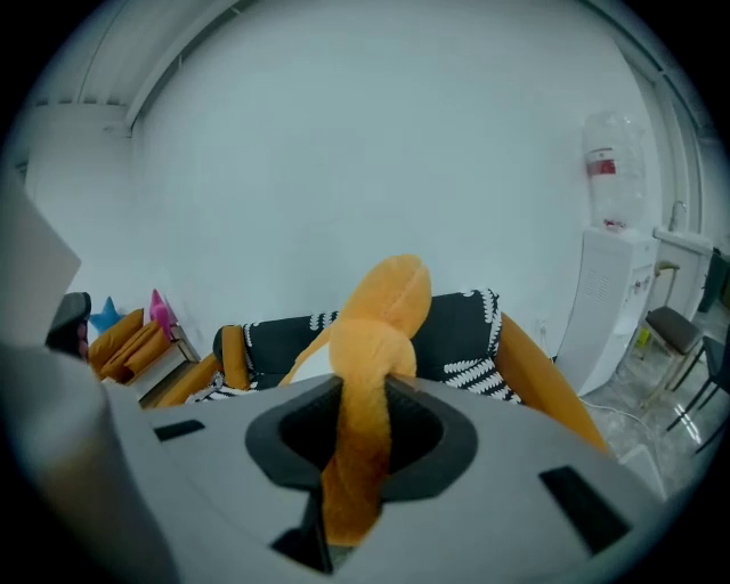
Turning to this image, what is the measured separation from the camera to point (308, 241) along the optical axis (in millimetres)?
649

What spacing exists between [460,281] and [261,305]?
0.929 m

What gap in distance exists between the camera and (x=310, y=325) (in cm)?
73.2

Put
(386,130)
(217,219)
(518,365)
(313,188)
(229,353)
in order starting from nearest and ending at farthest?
(518,365) < (386,130) < (313,188) < (217,219) < (229,353)

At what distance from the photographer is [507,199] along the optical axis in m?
0.464

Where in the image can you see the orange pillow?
(363,429)

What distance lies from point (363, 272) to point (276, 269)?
39.6 cm

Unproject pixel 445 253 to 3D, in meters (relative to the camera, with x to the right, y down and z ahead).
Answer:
(0.292, -0.128, 0.582)

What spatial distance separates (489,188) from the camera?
18.33 inches

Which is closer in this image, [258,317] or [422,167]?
[422,167]

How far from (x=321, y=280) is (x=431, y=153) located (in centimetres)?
62.4

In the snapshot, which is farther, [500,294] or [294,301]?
[294,301]

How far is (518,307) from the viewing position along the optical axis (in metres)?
0.602

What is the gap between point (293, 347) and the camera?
0.767 m

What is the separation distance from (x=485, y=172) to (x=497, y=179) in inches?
2.09

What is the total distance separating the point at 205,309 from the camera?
3.088 feet

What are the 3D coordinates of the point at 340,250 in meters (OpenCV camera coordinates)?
(-0.091, -0.148, 0.642)

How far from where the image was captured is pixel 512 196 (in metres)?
0.456
